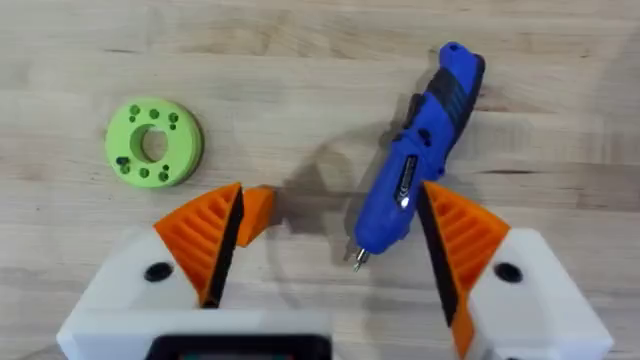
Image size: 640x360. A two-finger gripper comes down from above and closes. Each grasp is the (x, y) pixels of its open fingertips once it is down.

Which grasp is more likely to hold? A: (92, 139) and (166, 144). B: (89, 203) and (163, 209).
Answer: A

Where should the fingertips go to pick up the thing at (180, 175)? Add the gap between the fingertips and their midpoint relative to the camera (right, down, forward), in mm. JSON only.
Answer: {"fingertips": [[158, 141], [163, 90]], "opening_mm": 51, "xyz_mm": [-163, -58, 364]}

